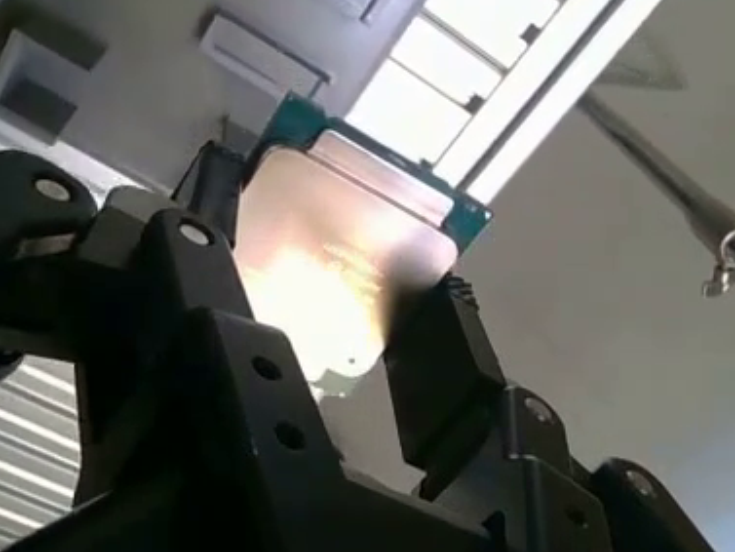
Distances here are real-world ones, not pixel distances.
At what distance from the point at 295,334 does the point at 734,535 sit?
206.1 centimetres

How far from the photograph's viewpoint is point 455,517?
0.297 feet

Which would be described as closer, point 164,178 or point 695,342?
point 164,178

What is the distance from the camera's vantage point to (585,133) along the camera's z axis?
4.233 feet

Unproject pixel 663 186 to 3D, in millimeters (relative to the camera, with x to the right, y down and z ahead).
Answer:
(225, -69, 606)

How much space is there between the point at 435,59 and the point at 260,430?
0.307 meters

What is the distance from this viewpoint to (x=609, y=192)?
4.448 feet

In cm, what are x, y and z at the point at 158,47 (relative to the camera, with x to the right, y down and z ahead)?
(-9.2, -10.1, 33.4)

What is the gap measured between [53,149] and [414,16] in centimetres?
18.1

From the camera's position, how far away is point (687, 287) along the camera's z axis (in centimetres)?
148.8

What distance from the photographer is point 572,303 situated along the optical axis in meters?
1.478

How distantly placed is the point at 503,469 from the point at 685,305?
5.001 ft

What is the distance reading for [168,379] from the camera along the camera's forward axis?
88 mm

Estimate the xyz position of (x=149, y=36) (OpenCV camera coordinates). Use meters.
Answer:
(-0.096, -0.105, 0.331)

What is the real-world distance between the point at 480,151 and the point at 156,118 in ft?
0.514

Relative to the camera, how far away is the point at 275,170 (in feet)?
0.435

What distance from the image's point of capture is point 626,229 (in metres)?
1.400

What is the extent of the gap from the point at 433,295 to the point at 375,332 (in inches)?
0.54

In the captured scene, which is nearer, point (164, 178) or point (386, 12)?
point (386, 12)

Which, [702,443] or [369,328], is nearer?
[369,328]

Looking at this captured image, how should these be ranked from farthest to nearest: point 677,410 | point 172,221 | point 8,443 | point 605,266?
1. point 677,410
2. point 605,266
3. point 8,443
4. point 172,221

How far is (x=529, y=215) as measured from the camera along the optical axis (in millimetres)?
1362

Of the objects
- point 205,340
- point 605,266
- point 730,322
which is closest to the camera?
point 205,340
